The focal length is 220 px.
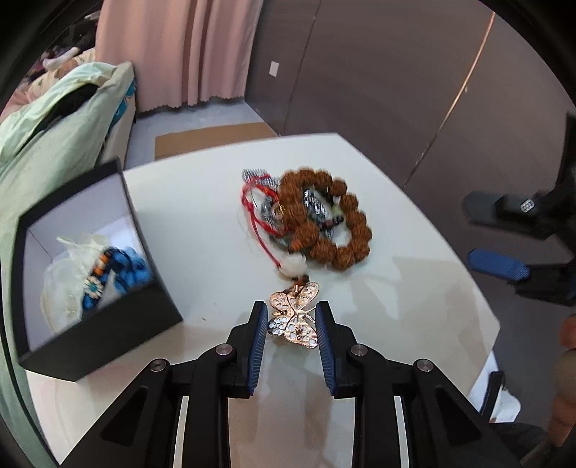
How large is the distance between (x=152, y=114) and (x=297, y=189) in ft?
5.390

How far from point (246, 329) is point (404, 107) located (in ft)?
2.260

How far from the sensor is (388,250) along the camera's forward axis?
194mm

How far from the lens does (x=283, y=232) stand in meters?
0.166

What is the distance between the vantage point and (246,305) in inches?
5.55

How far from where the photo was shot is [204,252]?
0.512 ft

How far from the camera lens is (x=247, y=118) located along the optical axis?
122.4 centimetres

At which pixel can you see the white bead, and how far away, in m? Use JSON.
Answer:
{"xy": [293, 265], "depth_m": 0.153}

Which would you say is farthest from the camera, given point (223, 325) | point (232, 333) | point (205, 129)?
point (205, 129)

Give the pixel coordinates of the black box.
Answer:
[97,320]

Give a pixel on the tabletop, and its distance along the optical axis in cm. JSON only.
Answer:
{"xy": [202, 223], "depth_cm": 16.9}

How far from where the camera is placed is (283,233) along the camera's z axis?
16.7cm

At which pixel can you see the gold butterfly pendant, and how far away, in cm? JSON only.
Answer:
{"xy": [295, 317], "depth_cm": 13.1}

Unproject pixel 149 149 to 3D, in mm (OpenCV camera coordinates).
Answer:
(-725, -521, 892)

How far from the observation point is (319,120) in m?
0.813

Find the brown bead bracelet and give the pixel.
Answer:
[324, 220]

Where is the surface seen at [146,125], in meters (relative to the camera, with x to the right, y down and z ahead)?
(-0.915, -0.798, 1.027)

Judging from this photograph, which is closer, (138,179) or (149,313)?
(149,313)

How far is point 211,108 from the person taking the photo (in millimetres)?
1253

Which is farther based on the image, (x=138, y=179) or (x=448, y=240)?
(x=448, y=240)

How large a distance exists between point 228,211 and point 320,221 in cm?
7.8

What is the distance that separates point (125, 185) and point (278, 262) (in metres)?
0.121
